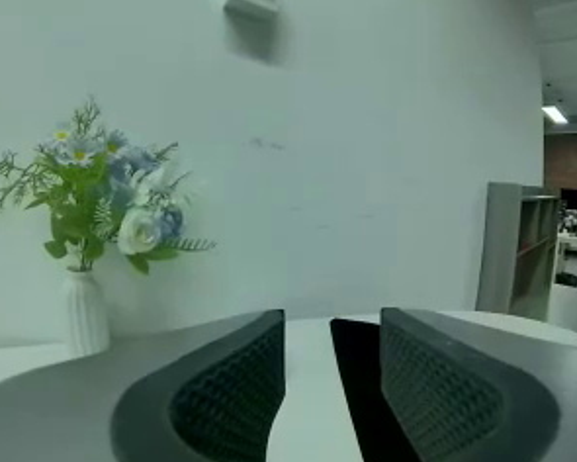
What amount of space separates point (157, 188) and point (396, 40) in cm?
66.8

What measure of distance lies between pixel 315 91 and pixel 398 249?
1.479 ft

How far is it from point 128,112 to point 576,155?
19.951 ft

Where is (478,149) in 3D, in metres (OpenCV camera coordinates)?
(0.693, -0.279, 0.917)

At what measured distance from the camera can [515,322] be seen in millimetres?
502

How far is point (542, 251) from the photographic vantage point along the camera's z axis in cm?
124.0

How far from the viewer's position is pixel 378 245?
0.696 metres

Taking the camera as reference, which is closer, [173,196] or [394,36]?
[173,196]

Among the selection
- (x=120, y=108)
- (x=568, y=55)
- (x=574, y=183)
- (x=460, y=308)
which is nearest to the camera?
(x=120, y=108)

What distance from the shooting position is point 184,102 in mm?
423

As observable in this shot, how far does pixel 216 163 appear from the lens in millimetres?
471

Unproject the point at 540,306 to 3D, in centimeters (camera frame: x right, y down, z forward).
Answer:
(137.0, 49.1, 131.7)

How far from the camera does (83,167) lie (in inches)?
10.82

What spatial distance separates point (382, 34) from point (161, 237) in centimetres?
67.2

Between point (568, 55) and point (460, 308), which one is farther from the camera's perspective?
point (568, 55)

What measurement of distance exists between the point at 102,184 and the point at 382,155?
22.39 inches

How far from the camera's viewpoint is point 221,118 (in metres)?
0.458

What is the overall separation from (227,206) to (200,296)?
156 mm

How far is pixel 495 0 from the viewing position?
0.921 metres

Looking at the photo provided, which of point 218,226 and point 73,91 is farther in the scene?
point 218,226

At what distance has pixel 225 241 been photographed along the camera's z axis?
505 millimetres

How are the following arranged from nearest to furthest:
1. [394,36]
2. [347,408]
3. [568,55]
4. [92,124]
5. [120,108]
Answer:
1. [92,124]
2. [347,408]
3. [120,108]
4. [394,36]
5. [568,55]

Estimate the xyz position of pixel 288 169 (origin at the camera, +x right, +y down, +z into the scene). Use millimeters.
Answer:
(-1, -113, 540)
